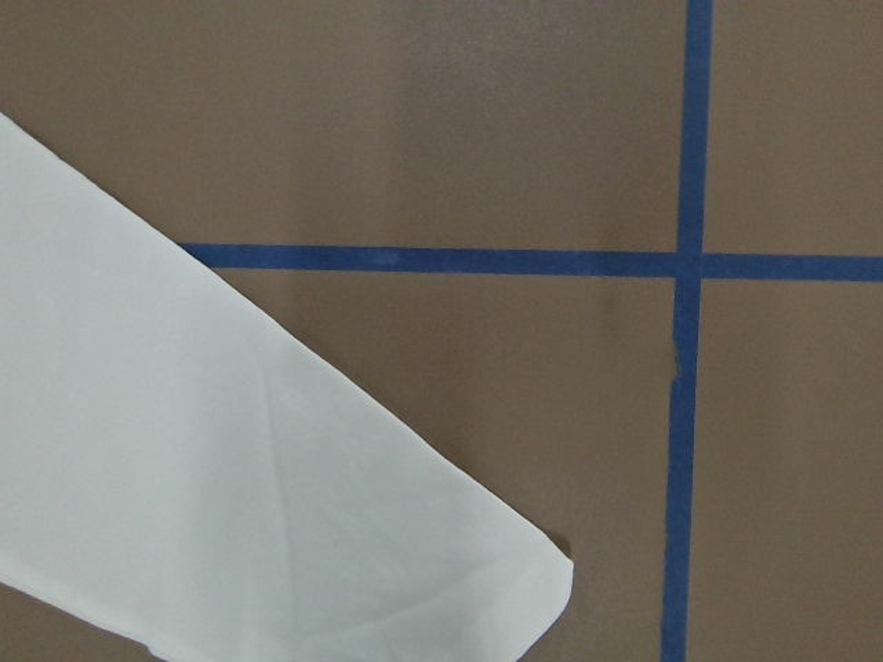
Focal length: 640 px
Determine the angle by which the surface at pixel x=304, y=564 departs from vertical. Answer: about 90°
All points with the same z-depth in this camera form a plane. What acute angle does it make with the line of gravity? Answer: about 86°
